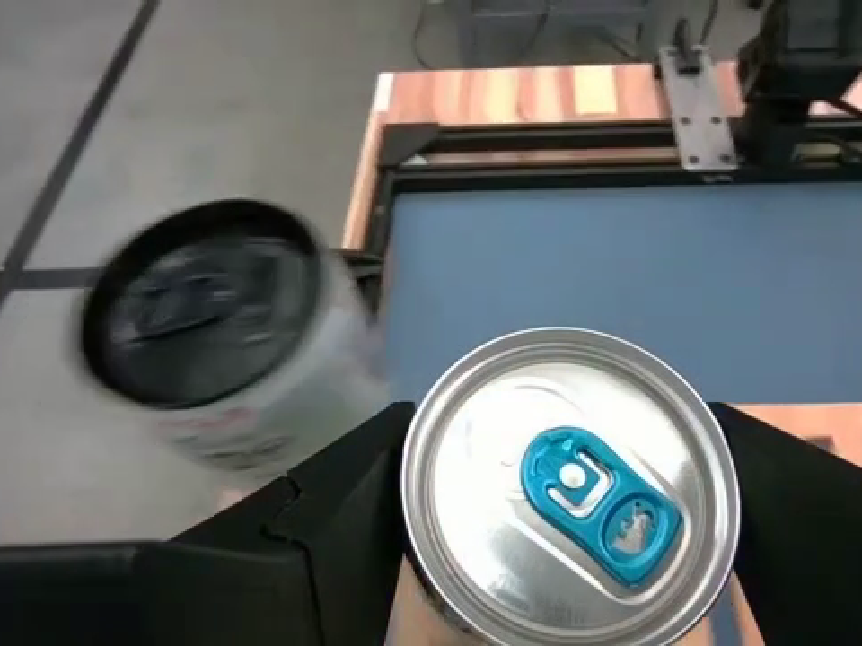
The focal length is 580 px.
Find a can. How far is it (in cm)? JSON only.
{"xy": [570, 492], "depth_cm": 9.3}
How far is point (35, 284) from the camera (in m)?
1.536
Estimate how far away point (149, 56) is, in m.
2.096
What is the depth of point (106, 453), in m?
1.289
